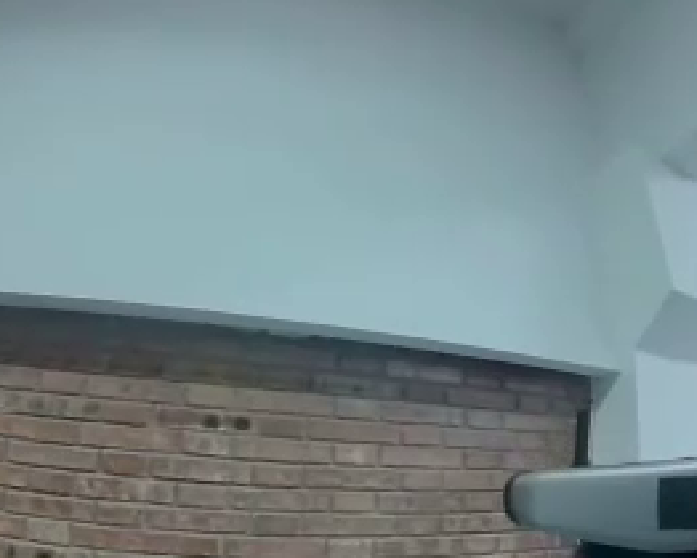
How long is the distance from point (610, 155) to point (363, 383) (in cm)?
125.1

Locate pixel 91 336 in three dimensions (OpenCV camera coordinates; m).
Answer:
(-0.623, 0.110, 0.896)

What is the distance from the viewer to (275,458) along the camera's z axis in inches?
34.19

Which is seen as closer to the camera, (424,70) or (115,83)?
(115,83)

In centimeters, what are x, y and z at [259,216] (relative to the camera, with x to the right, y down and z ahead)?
(-20.5, -14.8, 95.7)

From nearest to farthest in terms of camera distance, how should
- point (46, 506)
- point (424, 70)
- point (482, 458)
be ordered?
point (46, 506) → point (482, 458) → point (424, 70)

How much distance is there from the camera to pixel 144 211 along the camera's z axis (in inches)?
35.68

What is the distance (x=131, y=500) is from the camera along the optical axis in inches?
29.90

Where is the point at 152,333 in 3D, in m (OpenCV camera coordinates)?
(-0.474, 0.114, 0.930)

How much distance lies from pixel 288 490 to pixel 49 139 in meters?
1.07

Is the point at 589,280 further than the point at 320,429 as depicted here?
Yes

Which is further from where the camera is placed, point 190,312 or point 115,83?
point 115,83

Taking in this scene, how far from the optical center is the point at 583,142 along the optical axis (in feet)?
4.58

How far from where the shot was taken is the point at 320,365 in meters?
0.98

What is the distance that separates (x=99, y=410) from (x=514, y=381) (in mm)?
1103

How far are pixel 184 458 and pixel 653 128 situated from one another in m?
1.76

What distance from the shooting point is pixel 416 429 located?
0.97 metres

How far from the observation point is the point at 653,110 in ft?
4.02

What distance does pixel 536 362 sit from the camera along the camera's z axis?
1002mm

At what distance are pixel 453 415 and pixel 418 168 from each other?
682 millimetres

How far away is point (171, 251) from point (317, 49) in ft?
2.61

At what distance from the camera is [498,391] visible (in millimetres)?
1061

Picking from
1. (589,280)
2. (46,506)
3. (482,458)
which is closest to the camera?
(46,506)
